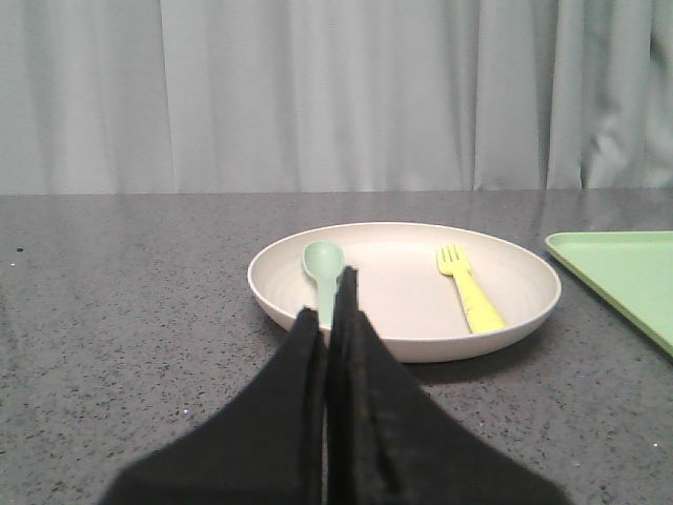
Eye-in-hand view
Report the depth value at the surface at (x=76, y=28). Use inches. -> about 27.0 in
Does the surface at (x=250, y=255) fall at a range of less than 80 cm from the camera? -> yes
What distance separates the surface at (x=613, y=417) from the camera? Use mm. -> about 266 mm
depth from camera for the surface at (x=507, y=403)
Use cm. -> about 27.7 cm
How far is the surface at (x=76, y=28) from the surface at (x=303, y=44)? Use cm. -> about 29.9 cm
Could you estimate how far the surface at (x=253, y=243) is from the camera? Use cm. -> about 53.8 cm
